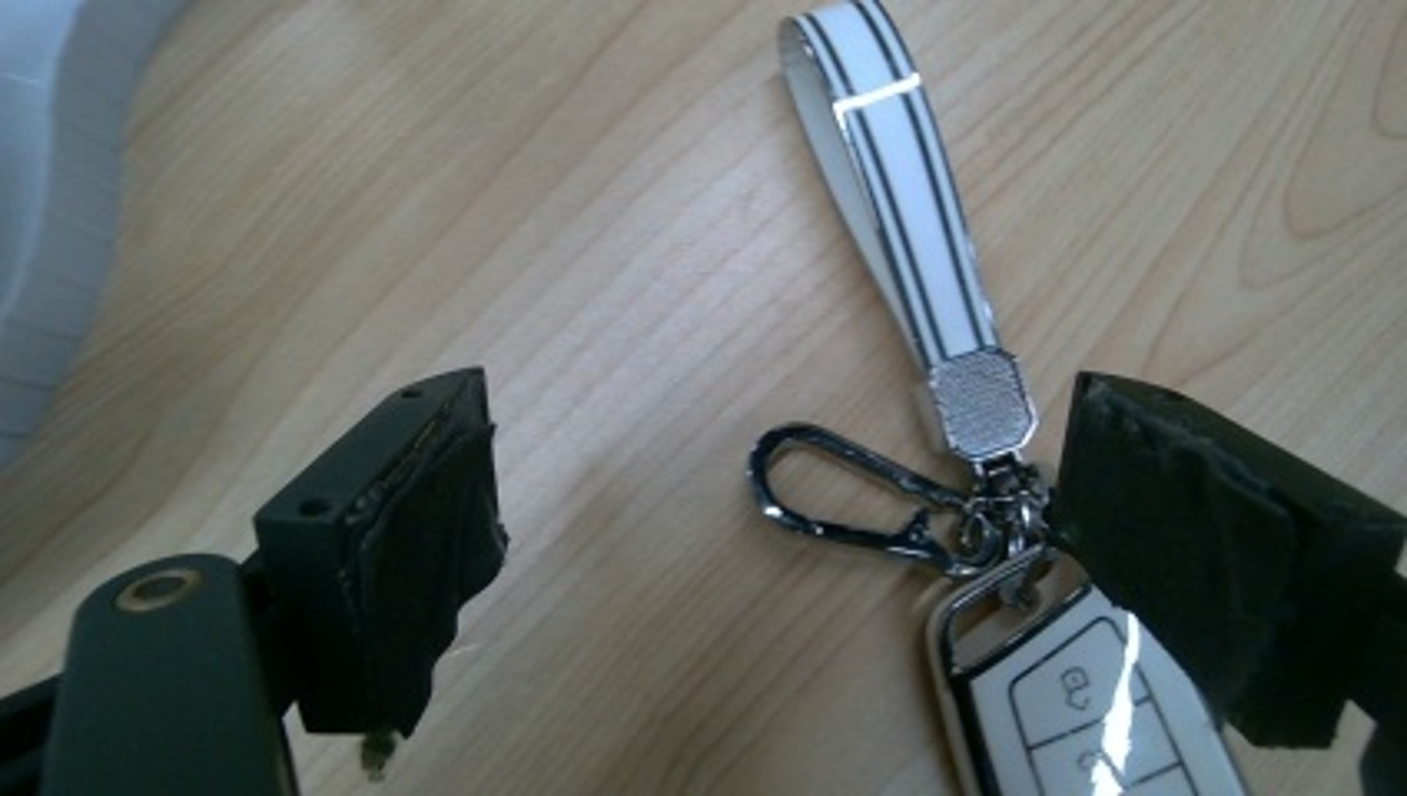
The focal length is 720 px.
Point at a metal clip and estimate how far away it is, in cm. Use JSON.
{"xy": [910, 542], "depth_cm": 12.2}
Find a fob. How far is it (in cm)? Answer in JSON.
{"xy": [1076, 718], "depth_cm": 10.9}
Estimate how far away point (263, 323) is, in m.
0.140
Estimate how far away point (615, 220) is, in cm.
14.2
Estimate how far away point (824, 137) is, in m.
0.141
